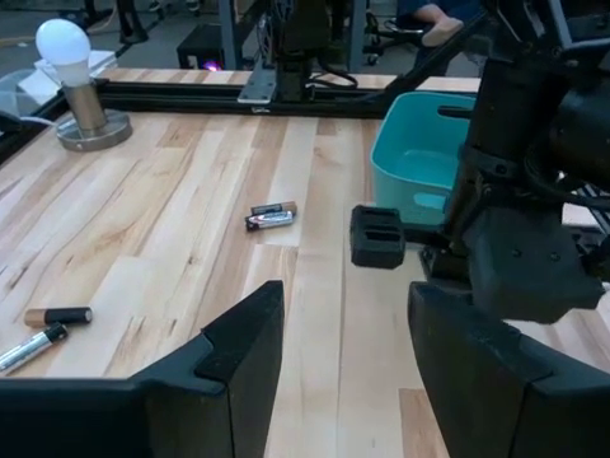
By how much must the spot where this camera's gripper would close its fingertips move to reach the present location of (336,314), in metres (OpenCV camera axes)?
(0.016, 0.055, 0.249)

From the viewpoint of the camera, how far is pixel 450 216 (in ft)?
0.852

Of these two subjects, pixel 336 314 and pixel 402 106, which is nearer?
pixel 336 314

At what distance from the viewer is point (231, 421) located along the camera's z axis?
64 mm

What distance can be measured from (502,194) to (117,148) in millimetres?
531

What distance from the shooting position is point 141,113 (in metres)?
0.683

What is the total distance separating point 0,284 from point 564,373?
46.3 cm

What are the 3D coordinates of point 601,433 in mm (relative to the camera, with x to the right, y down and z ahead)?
(33, 23, 45)

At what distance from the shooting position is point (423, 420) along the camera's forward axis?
0.938 ft

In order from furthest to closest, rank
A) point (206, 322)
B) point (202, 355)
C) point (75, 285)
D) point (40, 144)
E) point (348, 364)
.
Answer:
point (40, 144)
point (75, 285)
point (206, 322)
point (348, 364)
point (202, 355)

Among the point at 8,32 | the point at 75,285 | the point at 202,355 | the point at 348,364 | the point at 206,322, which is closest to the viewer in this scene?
the point at 202,355

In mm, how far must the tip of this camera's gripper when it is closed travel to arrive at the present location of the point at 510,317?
145

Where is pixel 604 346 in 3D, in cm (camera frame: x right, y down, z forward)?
(24.6, 9.7, 33.2)

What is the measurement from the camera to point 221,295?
14.79 inches

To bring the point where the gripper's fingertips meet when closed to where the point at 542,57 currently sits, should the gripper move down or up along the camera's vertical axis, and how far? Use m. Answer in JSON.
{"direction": "up", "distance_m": 0.100}

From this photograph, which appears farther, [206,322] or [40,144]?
[40,144]

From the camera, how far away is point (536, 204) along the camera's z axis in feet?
0.769

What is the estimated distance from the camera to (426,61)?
587 mm

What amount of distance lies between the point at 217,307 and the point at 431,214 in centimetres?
21.3

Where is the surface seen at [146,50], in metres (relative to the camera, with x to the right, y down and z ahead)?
(-1.300, -1.467, 3.386)

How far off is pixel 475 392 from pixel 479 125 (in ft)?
0.636

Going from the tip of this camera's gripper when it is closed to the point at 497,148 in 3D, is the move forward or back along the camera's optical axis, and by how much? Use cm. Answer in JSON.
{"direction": "forward", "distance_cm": 11.7}

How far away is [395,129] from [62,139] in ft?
1.511

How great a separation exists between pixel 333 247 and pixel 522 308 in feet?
0.769

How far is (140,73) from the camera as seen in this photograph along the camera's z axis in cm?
81.2

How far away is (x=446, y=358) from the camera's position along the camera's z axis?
0.272 feet

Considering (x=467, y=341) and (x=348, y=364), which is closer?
(x=467, y=341)
